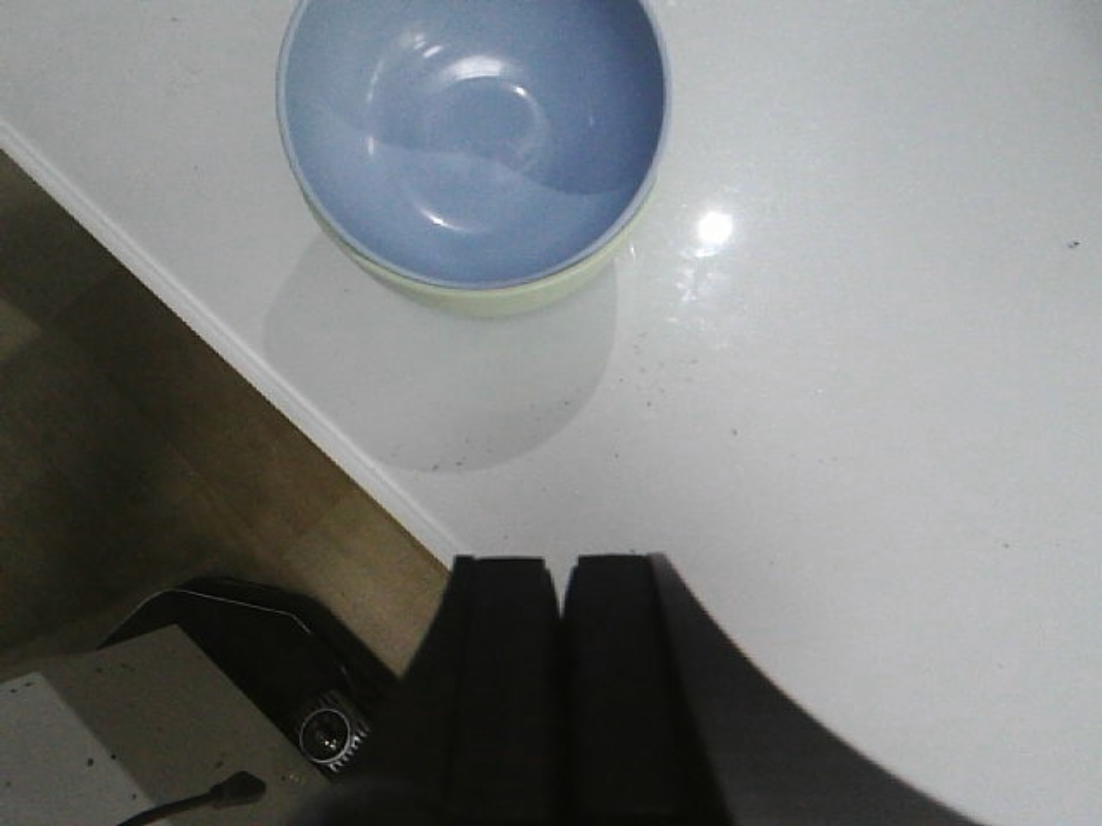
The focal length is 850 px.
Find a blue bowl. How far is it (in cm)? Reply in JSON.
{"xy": [472, 141], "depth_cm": 34.9}
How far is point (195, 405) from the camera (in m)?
1.168
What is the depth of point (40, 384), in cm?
118.0
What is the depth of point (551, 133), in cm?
34.8
